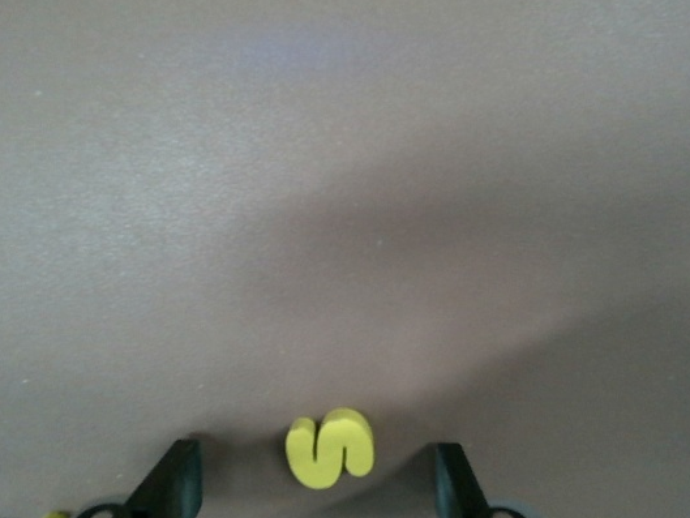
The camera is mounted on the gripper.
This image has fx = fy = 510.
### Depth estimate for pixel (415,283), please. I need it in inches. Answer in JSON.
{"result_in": 5.6}

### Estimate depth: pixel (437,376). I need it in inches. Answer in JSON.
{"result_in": 5.7}

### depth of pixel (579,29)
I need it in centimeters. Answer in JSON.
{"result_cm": 13.3}

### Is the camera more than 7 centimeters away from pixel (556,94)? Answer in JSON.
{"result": true}

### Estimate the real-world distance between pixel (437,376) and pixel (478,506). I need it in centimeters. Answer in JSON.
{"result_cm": 3.9}

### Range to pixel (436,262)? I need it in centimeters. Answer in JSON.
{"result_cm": 14.2}

